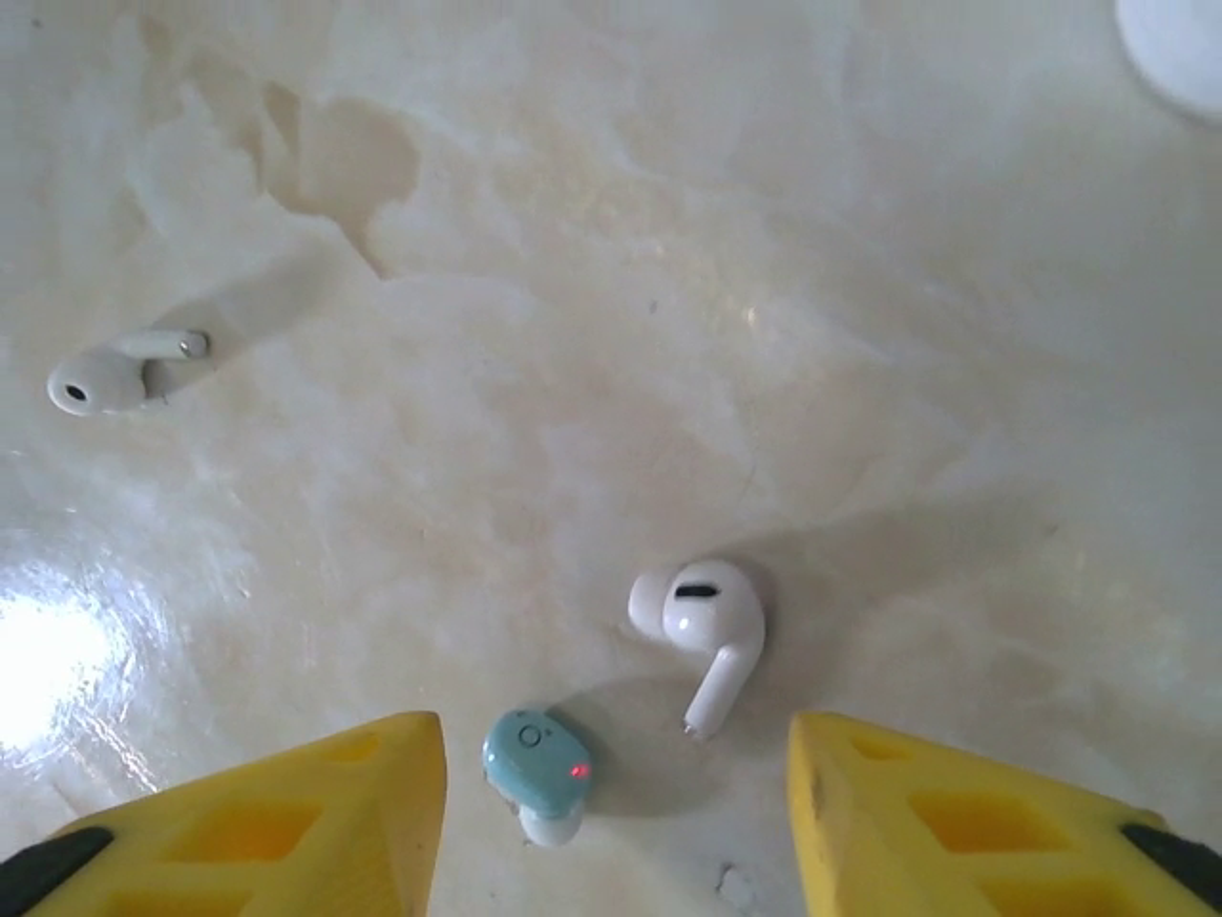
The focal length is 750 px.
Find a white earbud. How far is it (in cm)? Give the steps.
Pixel: (100, 381)
Endpoints: (116, 339), (142, 402)
Size in the image = sqrt((142 - 116)**2 + (402 - 339)**2) = 68 px
True size ~ 1.5 cm
Distance = focal length * true size / size in the image = 750 * 1.5 / 68 = 16.5 cm
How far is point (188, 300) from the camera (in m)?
0.17
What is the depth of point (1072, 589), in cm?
11.3
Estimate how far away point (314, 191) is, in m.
0.15
